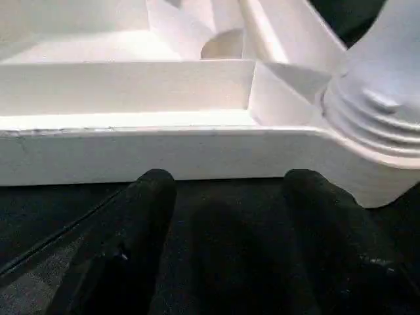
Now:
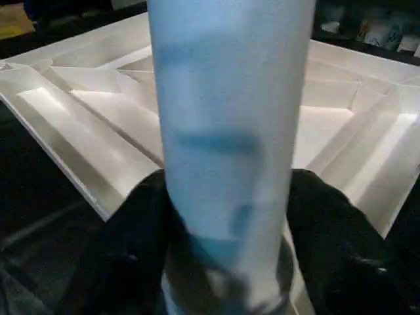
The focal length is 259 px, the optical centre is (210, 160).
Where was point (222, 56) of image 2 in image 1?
out of view
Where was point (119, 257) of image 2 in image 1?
on the gripper
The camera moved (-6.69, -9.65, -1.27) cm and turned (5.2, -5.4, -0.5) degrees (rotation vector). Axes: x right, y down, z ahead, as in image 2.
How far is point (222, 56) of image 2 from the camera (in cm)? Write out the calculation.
In image 1: out of view, so can't triangulate
Depth ≈ 6.4 cm
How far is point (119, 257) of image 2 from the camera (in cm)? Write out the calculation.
In image 1: it moves with the camera, so can't triangulate
Depth ≈ 6.2 cm
